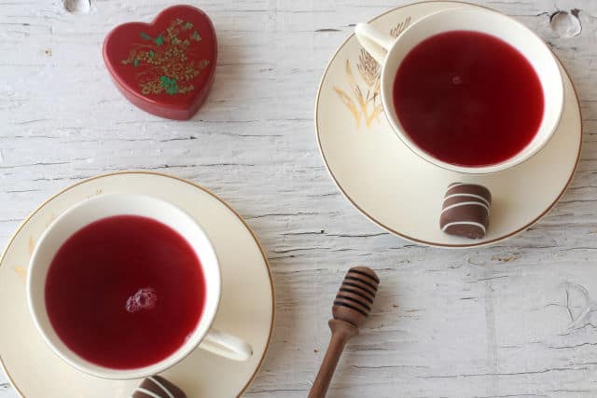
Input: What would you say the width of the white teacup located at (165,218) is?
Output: 96 mm
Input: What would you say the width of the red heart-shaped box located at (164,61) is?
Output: 63 mm
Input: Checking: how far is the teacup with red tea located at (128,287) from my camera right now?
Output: 612 mm
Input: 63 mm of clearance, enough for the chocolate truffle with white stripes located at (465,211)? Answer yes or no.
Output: yes
